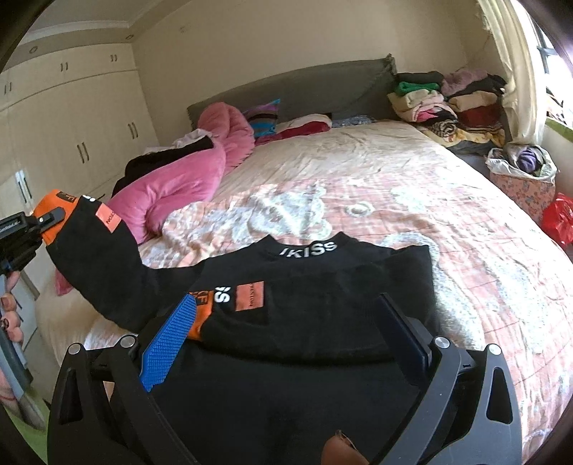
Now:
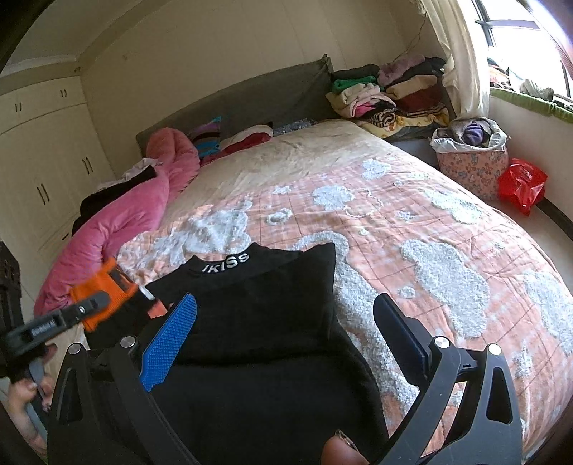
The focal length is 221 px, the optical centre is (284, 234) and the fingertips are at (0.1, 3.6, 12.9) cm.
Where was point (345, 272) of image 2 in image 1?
[440, 278]
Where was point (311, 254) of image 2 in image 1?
[408, 254]
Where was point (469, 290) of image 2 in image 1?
[536, 311]
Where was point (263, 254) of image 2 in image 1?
[352, 246]
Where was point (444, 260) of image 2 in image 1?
[518, 279]
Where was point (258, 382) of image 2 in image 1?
[357, 387]
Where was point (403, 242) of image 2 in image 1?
[485, 256]
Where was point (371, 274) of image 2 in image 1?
[462, 283]
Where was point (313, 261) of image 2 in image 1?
[412, 262]
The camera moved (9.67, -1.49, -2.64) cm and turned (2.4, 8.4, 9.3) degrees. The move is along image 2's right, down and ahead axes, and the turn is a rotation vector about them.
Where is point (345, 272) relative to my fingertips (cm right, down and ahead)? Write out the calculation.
Match in image 1: (440, 278)
Lens distortion: too large to triangulate
Depth by eye ≈ 29.4 cm
Right of the camera ≈ 8.5 cm
Down from the camera ≈ 5.2 cm
From the fingertips = (right, down, depth) − fingertips = (8.5, 5.2, 29.4) − (0.1, 3.6, 12.9) = (8.4, 1.6, 16.5) cm
Is that point where the fingertips would close? no
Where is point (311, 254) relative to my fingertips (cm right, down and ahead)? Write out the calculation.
Match in image 1: (408, 254)
Lens distortion: too large to triangulate
Depth by eye ≈ 32.7 cm
Right of the camera = (x − centre x) × depth ÷ focal length = (311 − 284) × 32.7 ÷ 221 = 4.0 cm
Down from the camera = (y − centre y) × depth ÷ focal length = (254 − 234) × 32.7 ÷ 221 = 3.0 cm
From the fingertips = (right, down, depth) − fingertips = (4.0, 3.0, 32.7) − (0.1, 3.6, 12.9) = (3.9, -0.6, 19.8) cm
Is that point where the fingertips would close? no
